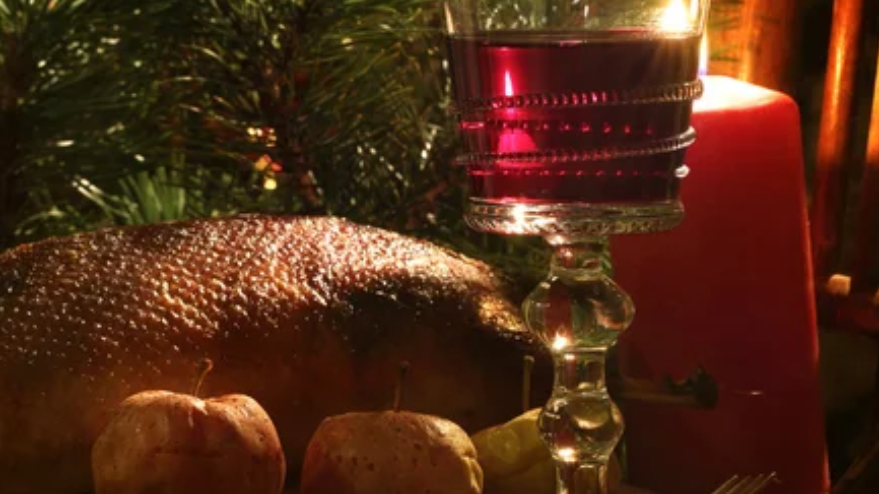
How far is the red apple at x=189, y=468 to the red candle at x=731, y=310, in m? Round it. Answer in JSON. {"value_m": 0.18}
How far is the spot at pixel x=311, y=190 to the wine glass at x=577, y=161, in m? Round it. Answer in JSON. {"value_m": 0.29}
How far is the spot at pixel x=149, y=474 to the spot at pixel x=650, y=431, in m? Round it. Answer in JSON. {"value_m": 0.18}
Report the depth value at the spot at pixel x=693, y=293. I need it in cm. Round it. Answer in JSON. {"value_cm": 84}
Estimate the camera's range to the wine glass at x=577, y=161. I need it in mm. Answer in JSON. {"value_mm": 715}
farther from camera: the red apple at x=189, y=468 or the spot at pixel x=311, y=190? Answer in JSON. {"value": "spot at pixel x=311, y=190"}
